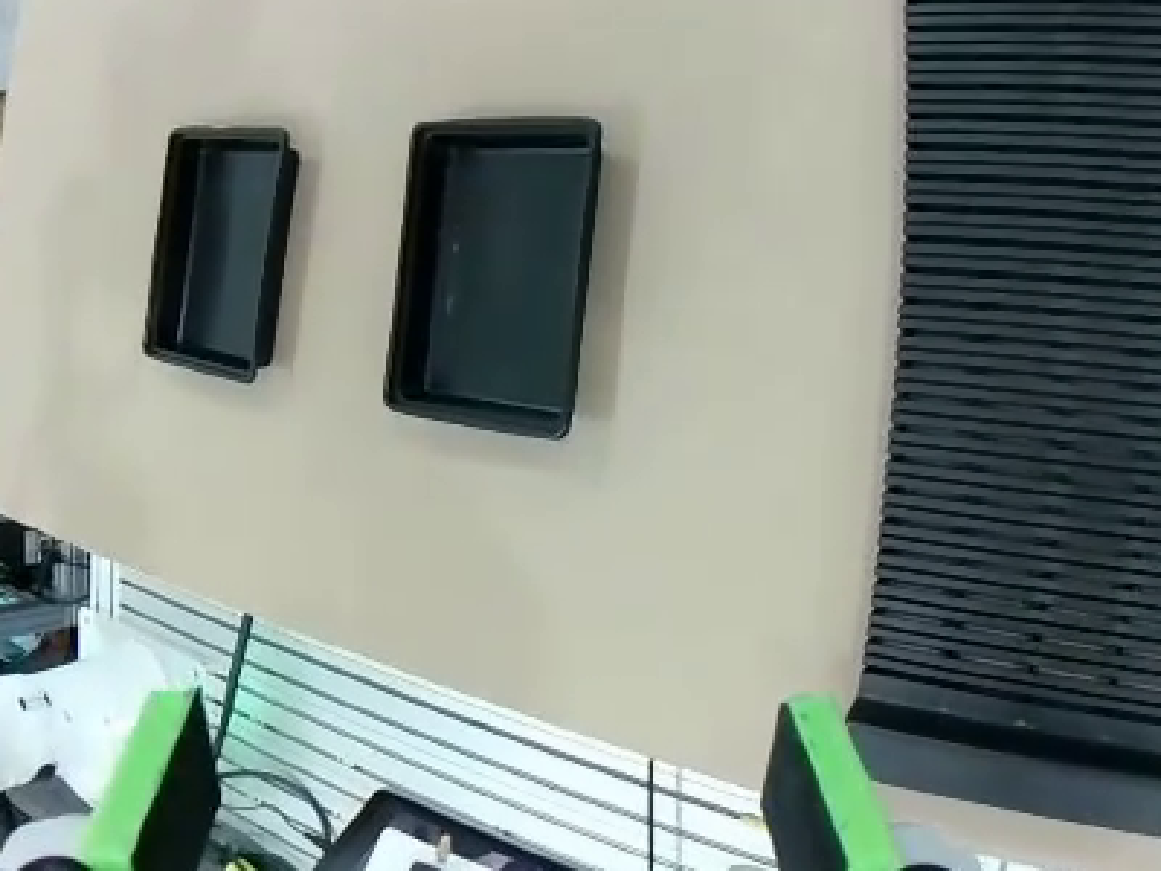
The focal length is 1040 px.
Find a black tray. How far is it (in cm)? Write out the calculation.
Position in the image: (497, 190)
Edges: (476, 424), (510, 121)
Span in pixels = sqrt((510 - 476)^2 + (424 - 121)^2) = 305 px
Real span: about 19.0 cm
Distance from the camera = focal length * real span / span in pixels = 1040 * 19.0 / 305 = 64.8 cm
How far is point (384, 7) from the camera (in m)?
0.71
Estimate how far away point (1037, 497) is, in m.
0.45
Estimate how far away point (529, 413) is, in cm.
63.6
